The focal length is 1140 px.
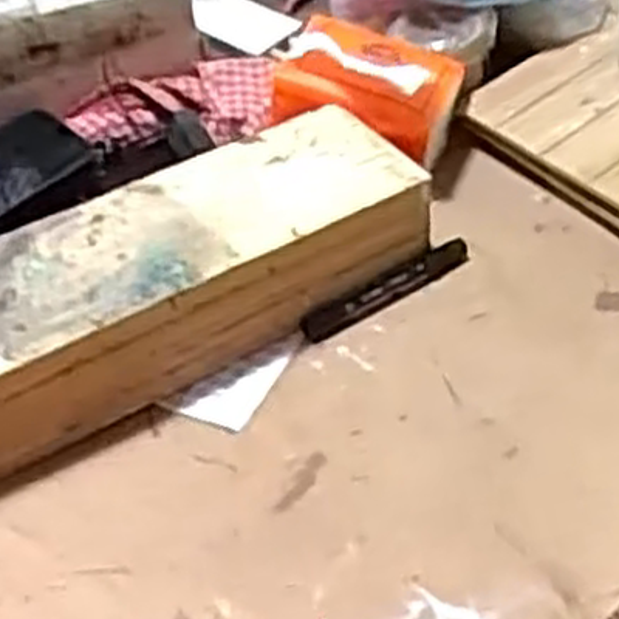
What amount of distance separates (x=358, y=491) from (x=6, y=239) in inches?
10.17

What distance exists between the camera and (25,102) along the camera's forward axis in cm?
85.3

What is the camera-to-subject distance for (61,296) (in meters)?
0.651

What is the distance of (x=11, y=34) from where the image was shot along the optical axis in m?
0.818

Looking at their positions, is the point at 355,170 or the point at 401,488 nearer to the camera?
the point at 401,488

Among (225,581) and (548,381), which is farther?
(548,381)

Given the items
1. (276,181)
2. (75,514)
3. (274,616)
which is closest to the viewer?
(274,616)

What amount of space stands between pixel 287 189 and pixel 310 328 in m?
0.090

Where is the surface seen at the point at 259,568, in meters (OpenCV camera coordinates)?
(-0.026, 0.136, 0.602)

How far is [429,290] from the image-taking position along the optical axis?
0.755m

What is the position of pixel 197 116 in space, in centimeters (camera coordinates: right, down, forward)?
(-8.3, -14.4, 86.0)

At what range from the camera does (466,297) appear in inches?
29.53

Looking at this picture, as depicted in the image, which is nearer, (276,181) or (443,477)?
(443,477)

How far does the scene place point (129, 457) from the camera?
668 millimetres

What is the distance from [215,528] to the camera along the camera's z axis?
620 mm

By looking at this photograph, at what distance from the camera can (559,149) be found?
0.804 m

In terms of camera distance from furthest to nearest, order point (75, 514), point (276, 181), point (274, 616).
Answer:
1. point (276, 181)
2. point (75, 514)
3. point (274, 616)

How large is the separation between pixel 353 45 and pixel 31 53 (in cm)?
23.0

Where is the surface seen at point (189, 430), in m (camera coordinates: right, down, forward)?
(-0.070, 0.071, 0.676)

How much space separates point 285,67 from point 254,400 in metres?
0.259

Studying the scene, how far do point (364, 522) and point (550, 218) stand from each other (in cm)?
28.0

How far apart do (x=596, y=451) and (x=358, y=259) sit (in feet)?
0.636

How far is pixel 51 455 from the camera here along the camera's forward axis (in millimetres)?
665
